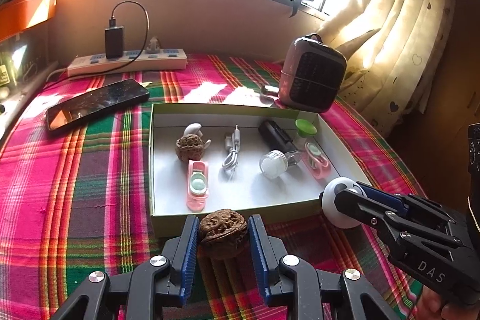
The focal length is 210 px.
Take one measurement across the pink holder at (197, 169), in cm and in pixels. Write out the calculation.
True size: about 1.8 cm
Edge pixels: (186, 186), (208, 186)
Size in the image = 208 - 186 = 22 px
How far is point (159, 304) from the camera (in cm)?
6.2
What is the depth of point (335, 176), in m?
0.250
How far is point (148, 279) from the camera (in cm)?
6.6
